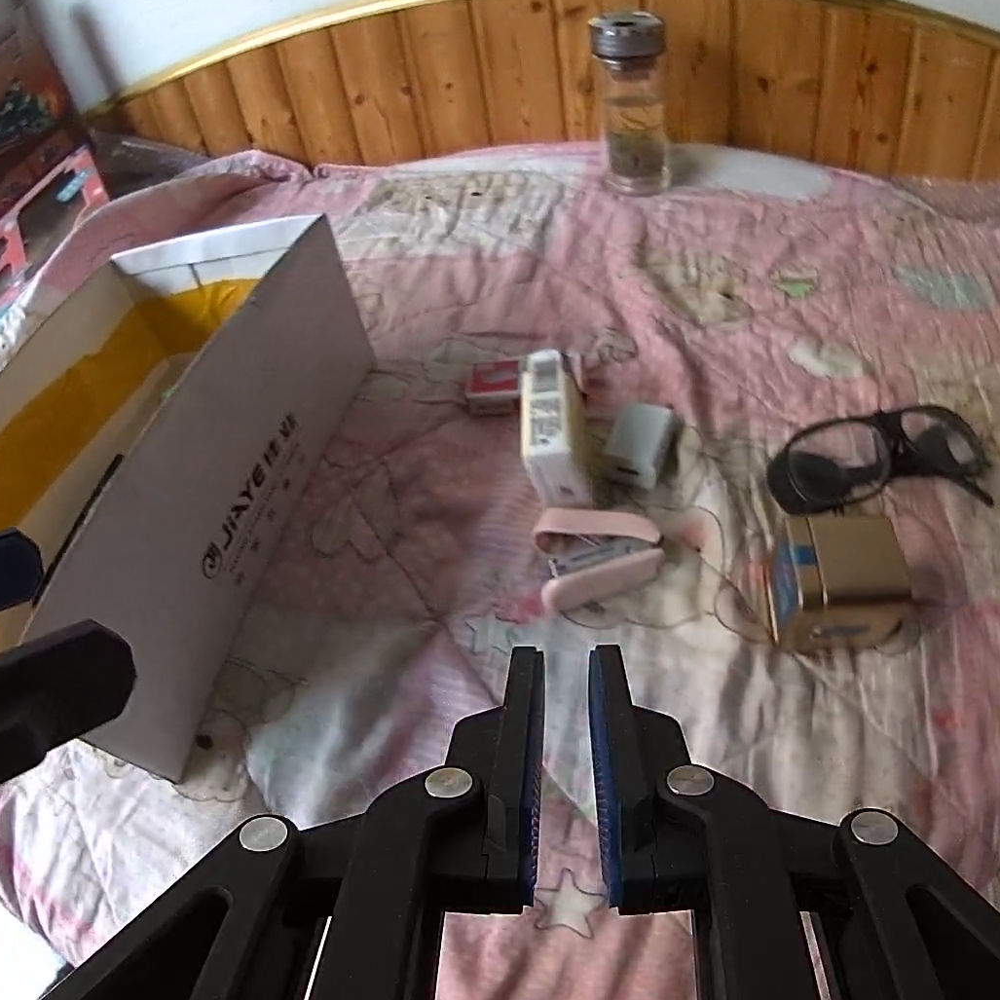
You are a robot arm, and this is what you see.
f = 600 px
Please say whether the box at pixel (156, 428) appears left or right of the pink stapler in the photo.
[1] left
[2] right
1

Would you say the pink stapler is wider than 1 in?
[1] Yes
[2] No
1

